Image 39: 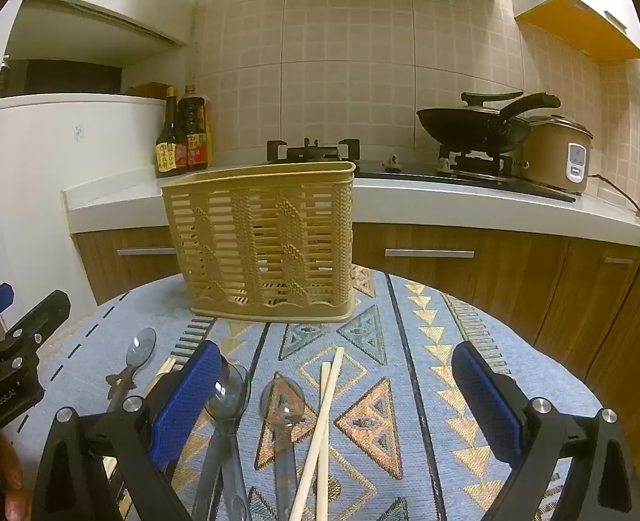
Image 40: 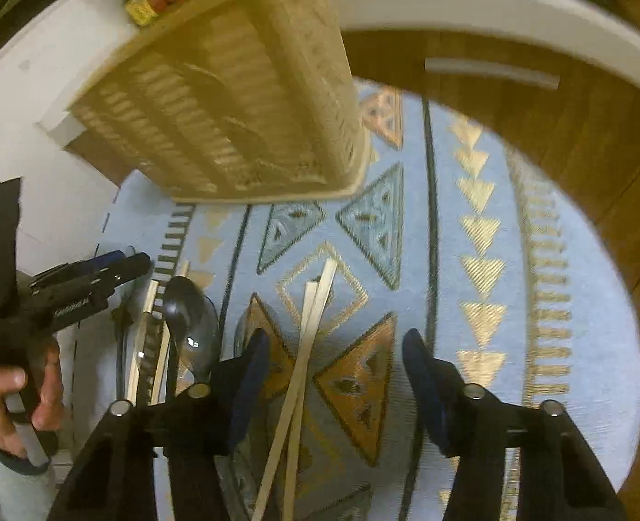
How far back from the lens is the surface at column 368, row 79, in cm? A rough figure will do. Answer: 24
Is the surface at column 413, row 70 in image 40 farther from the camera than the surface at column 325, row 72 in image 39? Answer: No.
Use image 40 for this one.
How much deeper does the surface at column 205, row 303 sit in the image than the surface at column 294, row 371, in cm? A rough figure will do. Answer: 3
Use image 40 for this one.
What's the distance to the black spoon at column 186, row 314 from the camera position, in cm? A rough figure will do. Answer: 18
